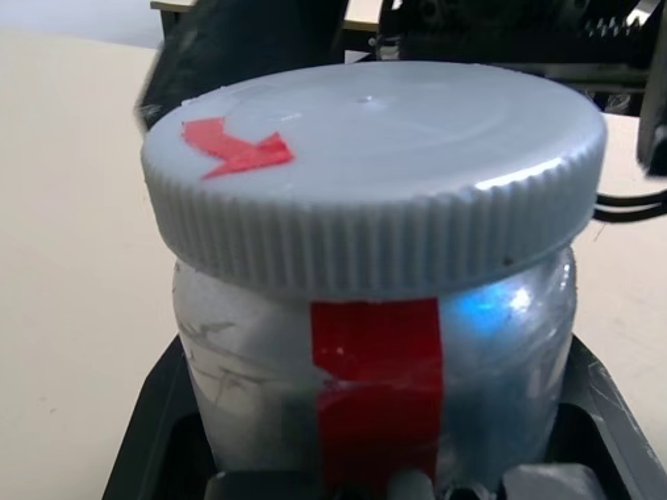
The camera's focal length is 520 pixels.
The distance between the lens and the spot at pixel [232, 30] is 12.3 centimetres.
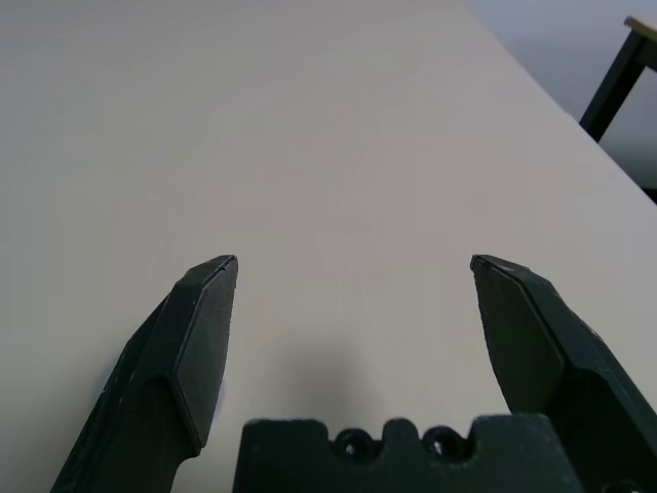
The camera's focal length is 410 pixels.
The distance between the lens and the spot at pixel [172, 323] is 8.4 centimetres.
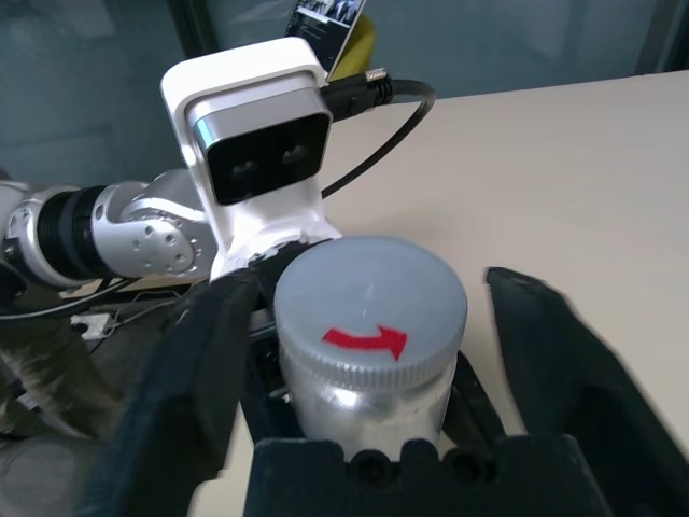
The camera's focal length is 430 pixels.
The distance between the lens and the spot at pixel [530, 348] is 10.1 centimetres.
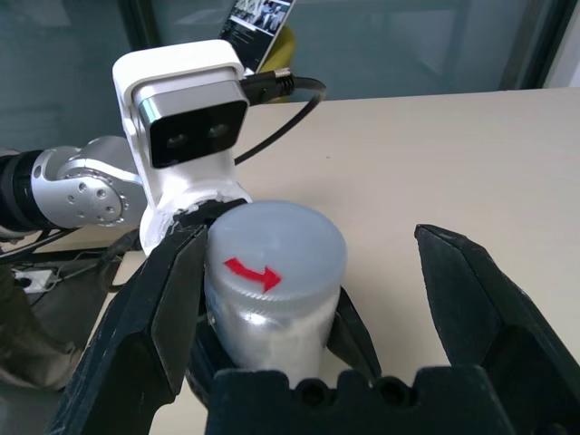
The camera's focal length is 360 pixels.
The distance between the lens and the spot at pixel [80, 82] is 117.4 centimetres.
